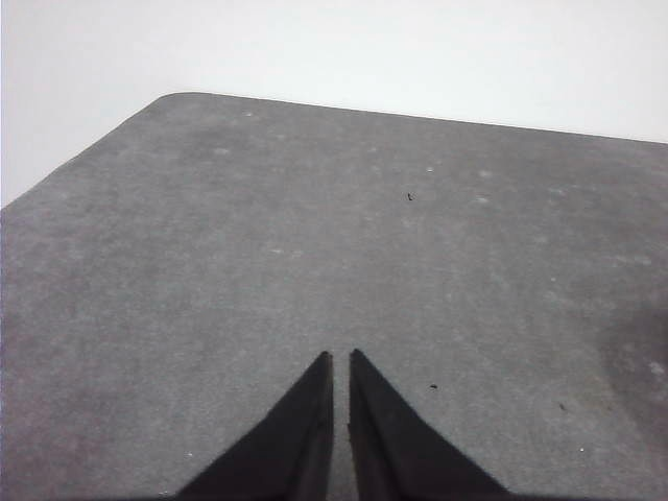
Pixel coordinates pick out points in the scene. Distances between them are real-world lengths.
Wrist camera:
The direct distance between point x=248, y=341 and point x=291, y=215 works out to 0.168 m.
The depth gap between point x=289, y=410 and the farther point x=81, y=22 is 0.567 m.
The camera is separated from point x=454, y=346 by 0.309 m.
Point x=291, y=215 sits 0.438 m from the camera.
